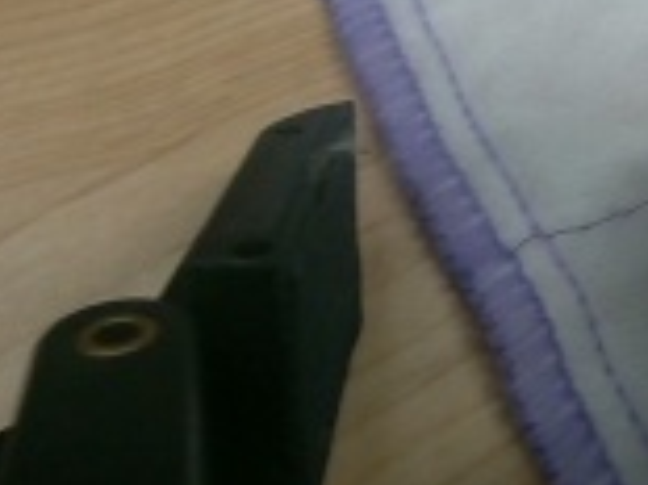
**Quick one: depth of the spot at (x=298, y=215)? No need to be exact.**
It's about 8 centimetres away.

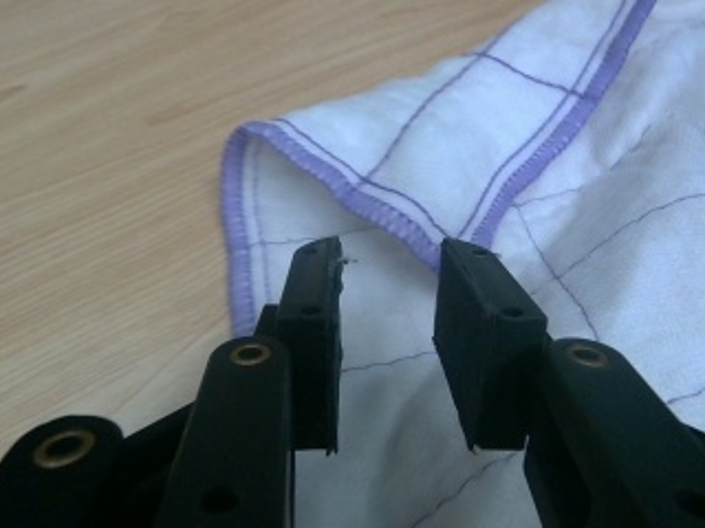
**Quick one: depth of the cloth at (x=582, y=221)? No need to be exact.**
It's about 15 centimetres away.

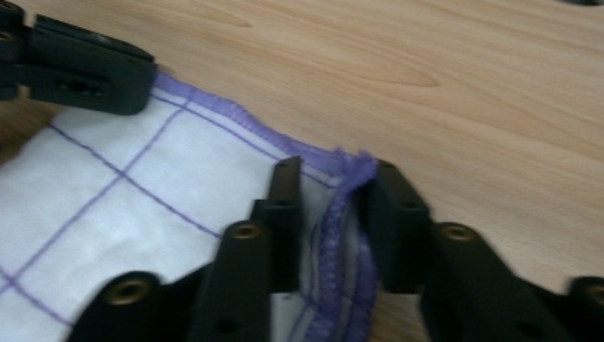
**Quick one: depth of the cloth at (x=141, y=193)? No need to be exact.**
It's about 10 centimetres away.

